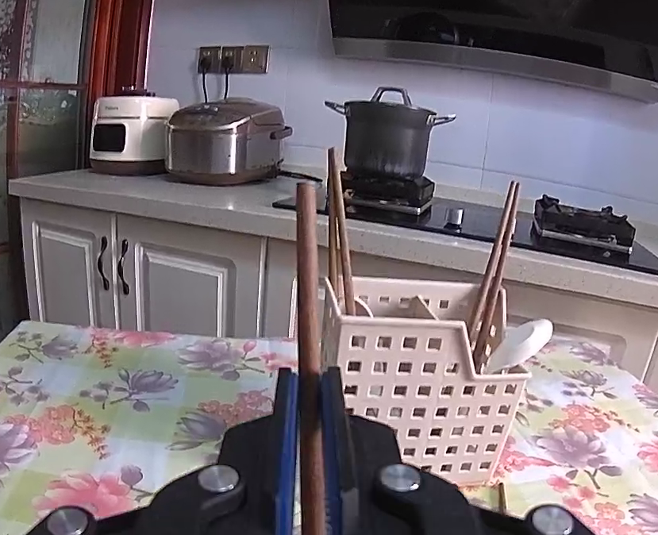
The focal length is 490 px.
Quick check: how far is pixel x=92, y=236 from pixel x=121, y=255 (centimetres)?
~9.9 cm.

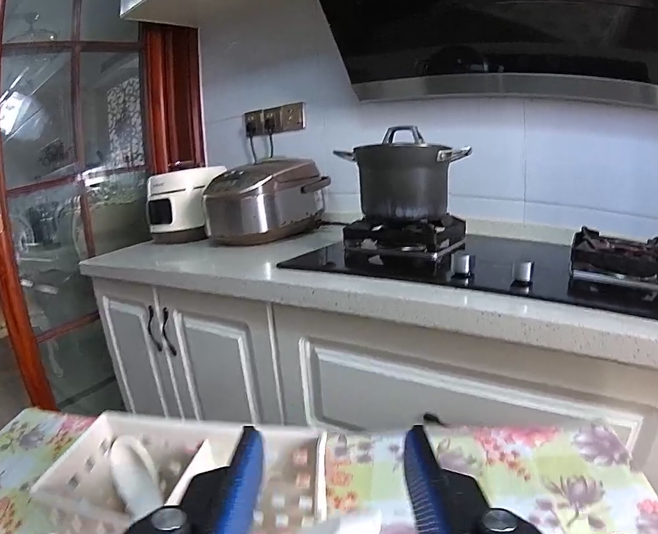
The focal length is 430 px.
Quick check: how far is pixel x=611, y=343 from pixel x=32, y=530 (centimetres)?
~68.8 cm.

